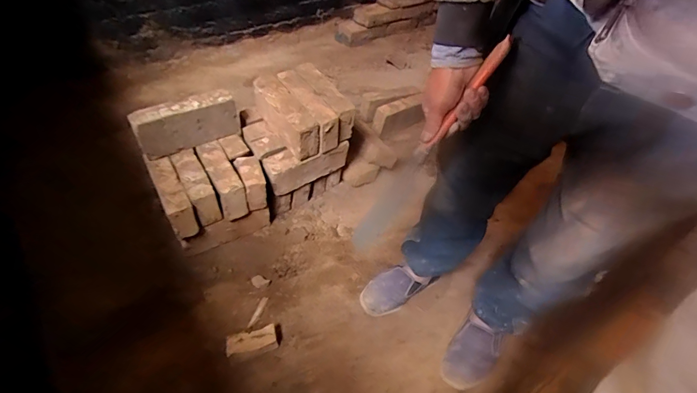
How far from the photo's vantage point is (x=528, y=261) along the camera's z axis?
589 millimetres

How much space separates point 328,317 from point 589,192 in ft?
2.182

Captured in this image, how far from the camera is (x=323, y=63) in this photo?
1.997 metres

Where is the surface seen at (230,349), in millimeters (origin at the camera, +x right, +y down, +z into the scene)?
(-261, 338, 819)

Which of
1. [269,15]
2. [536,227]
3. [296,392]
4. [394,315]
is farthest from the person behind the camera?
[269,15]

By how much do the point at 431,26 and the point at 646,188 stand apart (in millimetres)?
2014

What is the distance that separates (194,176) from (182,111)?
17.1cm

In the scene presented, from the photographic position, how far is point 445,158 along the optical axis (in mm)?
691

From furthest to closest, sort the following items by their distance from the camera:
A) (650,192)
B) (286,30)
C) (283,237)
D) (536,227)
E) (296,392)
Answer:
(286,30) > (283,237) > (296,392) > (536,227) > (650,192)

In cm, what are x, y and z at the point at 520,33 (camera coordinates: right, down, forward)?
(24.5, -23.2, 52.6)

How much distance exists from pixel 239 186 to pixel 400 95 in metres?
0.816

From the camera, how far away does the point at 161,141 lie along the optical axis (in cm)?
95.0

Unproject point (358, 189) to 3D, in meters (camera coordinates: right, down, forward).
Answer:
(0.034, -0.024, 1.262)

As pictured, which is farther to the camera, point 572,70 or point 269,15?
point 269,15

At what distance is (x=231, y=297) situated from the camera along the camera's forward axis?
96.2 centimetres

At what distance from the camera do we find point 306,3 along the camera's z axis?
191.2cm

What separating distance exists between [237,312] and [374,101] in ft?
3.027

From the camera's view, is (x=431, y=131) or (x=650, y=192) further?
(x=431, y=131)

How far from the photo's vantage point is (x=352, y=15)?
2100mm

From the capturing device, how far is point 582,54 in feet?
1.619

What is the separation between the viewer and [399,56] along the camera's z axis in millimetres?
2068

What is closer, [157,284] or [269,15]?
[157,284]

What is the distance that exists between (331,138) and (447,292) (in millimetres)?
538
